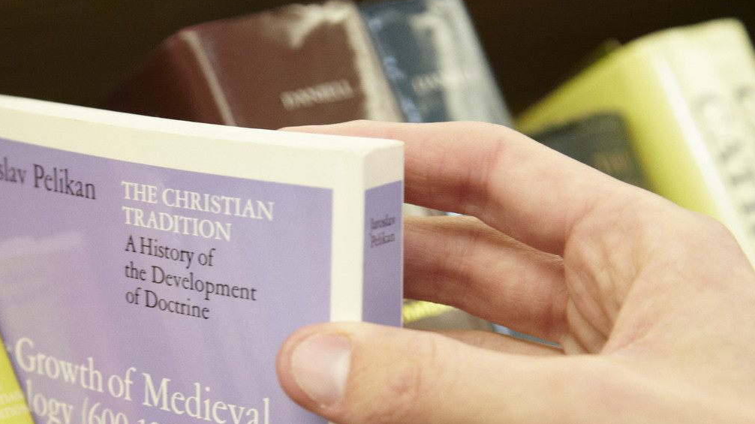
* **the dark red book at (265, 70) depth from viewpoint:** 38.4 cm
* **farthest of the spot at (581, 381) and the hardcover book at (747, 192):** the hardcover book at (747, 192)
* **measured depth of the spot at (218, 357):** 31.0 cm
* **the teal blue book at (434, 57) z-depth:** 42.3 cm
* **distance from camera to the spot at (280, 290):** 29.5 cm
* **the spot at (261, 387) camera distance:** 30.4 cm
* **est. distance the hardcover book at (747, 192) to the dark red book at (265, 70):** 18.8 cm
